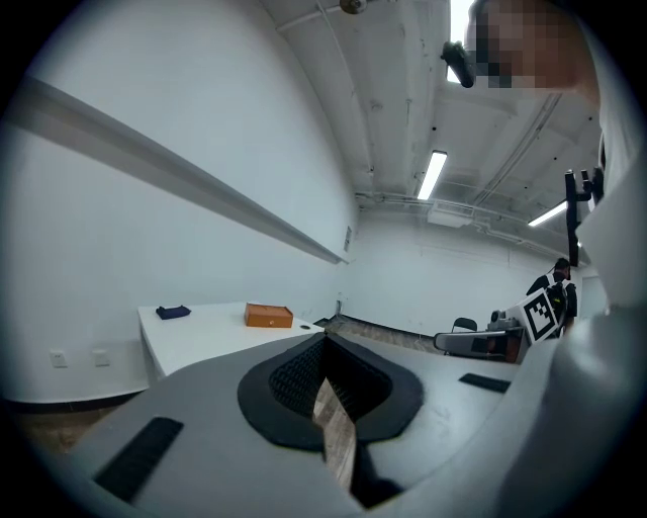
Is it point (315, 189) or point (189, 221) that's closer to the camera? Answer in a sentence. That would be point (189, 221).
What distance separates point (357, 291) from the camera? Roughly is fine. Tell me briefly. 12 feet, roughly.
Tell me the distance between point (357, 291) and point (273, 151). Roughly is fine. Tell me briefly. Roughly 11 feet.
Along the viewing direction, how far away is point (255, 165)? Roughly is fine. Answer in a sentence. That's 3 feet.
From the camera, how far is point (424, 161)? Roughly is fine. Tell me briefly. Approximately 7 feet.
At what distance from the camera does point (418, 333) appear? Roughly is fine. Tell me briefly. Depth: 10 feet.
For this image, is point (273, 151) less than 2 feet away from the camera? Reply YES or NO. NO
